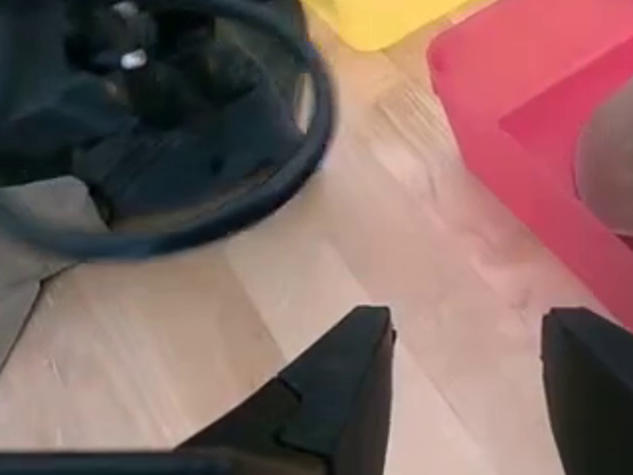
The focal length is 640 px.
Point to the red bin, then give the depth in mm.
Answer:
(562,70), 334 mm

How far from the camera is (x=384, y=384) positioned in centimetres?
9.1

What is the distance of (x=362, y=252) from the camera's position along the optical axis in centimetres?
31.9

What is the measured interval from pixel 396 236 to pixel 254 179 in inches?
3.25

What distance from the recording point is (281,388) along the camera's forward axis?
0.245 feet

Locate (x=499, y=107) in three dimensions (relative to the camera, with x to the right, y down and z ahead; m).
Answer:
(0.098, -0.069, 0.331)

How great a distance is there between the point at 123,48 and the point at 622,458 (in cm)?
24.2

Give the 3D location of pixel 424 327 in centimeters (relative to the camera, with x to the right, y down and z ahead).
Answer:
(4.9, 4.1, 28.9)

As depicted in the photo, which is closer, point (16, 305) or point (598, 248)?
point (598, 248)

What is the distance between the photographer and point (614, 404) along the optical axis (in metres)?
0.074

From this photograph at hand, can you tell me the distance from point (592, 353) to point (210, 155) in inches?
11.05

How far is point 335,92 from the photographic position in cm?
38.3

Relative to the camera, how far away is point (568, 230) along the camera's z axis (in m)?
0.249

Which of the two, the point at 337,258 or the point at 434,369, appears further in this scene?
the point at 337,258

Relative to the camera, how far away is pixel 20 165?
0.373 m

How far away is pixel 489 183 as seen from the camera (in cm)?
30.7

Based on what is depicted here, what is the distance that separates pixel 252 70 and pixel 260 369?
0.148m

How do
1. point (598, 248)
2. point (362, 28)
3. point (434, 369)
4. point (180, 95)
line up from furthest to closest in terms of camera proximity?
point (362, 28)
point (180, 95)
point (434, 369)
point (598, 248)
